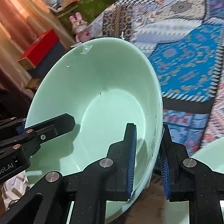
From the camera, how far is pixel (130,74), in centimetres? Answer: Roughly 13.6 centimetres.
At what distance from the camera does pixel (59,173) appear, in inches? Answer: Roughly 3.1 inches.
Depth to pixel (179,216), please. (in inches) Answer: Roughly 6.6 inches.
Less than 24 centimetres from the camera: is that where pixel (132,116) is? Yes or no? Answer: Yes.
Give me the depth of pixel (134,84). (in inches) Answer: Roughly 5.5 inches.
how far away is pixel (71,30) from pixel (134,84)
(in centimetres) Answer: Roughly 167.9 centimetres.
